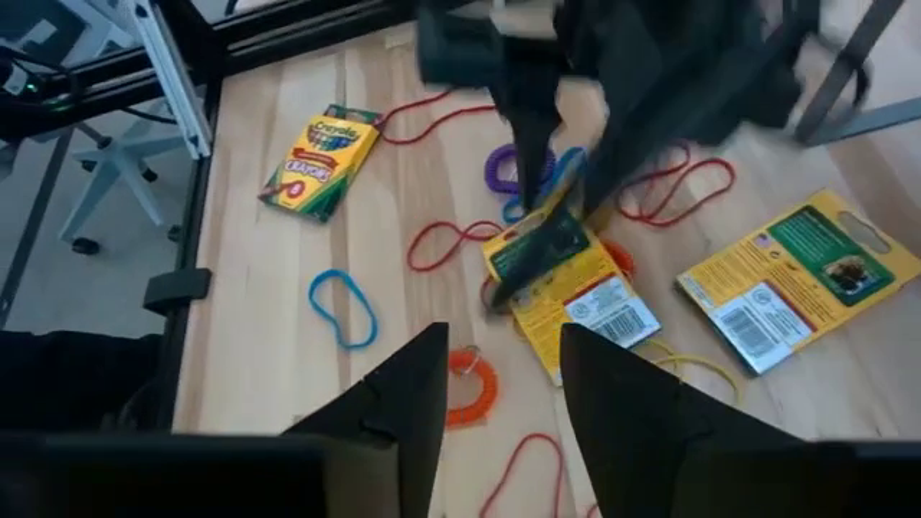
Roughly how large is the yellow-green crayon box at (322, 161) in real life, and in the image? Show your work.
True size ≈ 9.6 cm
Edges: (291, 210), (349, 120)
Apparent size = √((349 - 291)² + (210 - 120)²) = 107 px
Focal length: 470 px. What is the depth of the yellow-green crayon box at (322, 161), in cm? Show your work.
Distance = focal length × true size / apparent size = 470 × 9.6 / 107 = 42.2 cm
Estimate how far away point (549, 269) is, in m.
0.305
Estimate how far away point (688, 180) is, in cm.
33.3
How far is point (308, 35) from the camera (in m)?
0.485
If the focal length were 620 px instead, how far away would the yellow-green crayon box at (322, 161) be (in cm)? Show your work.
Distance = focal length × true size / apparent size = 620 × 9.6 / 107 = 55.6 cm
